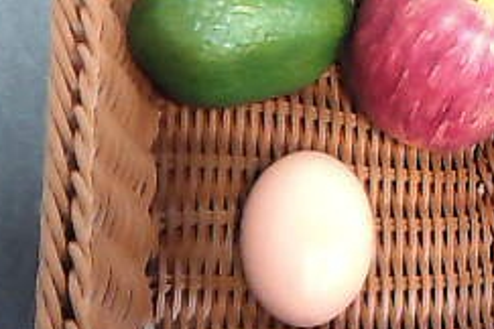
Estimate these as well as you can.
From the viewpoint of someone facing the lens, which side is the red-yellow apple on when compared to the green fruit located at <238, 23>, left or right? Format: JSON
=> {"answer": "left"}
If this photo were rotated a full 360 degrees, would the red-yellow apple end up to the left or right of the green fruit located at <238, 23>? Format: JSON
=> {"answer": "right"}
